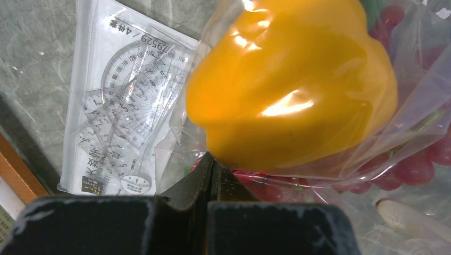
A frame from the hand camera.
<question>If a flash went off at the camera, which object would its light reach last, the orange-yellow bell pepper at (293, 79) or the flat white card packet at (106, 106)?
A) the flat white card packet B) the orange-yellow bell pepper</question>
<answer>A) the flat white card packet</answer>
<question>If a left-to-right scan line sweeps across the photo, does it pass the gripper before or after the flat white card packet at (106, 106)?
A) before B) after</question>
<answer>B) after</answer>
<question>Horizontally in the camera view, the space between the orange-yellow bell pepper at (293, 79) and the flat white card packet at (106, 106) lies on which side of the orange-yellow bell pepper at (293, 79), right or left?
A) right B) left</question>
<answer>B) left</answer>
